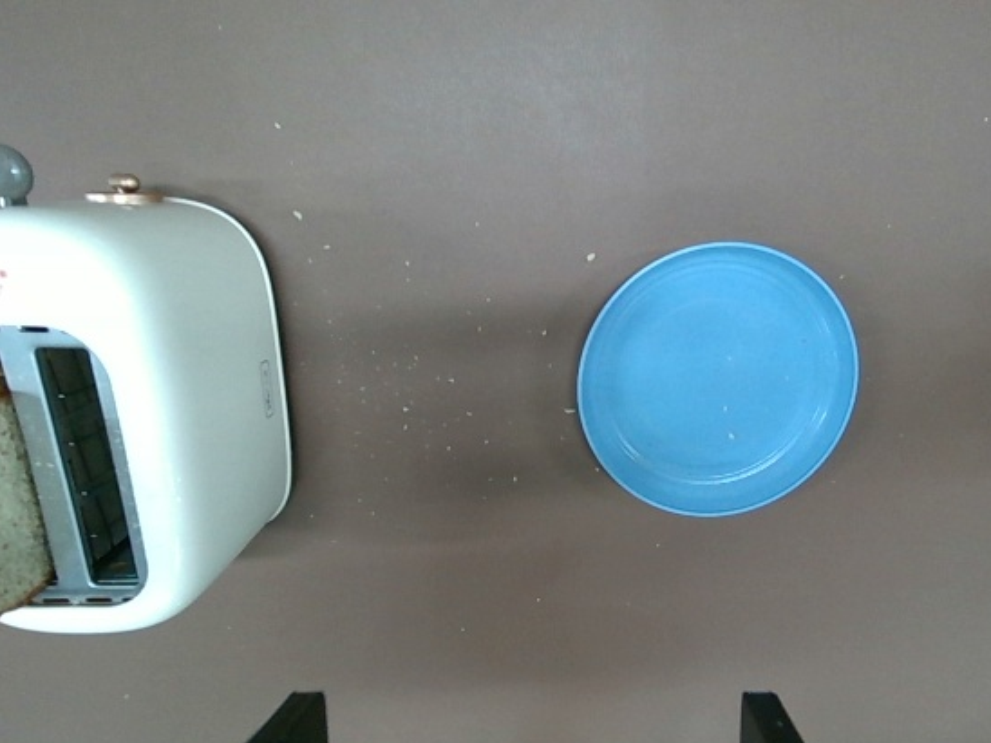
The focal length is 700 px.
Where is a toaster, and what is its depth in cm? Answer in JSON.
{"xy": [179, 400], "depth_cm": 35.2}
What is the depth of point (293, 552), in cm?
54.7
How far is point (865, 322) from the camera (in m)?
0.506
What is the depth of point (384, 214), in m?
0.466
